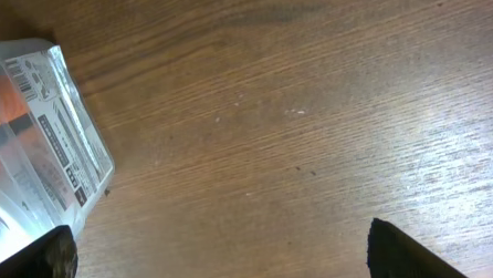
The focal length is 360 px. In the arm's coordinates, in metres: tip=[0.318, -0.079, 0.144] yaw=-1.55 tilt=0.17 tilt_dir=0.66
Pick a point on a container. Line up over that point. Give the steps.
Container: at (30, 188)
Spot straight below the gripper: (232, 99)
Gap right in the picture ~ -0.092 m
Gap up in the picture ~ -0.023 m
Picture right, in the arm's axes = (cos(yaw), sin(yaw)) = (cos(-1.55), sin(-1.55)) = (0.021, -1.000)
Picture up, in the arm's axes = (-sin(yaw), cos(yaw)) = (1.000, 0.021)
Move = gap right * picture right + gap up * picture up = -0.092 * (0.021, -1.000) + (-0.023) * (1.000, 0.021) = (-0.025, 0.092) m
Goal = tip + move = (0.318, -0.079) + (-0.025, 0.092) = (0.293, 0.013) m
Length of the move = sqrt((-0.025)**2 + 0.092**2) = 0.095 m
Lined up to begin with (within 0.02 m)? 0.095 >= 0.02, so no
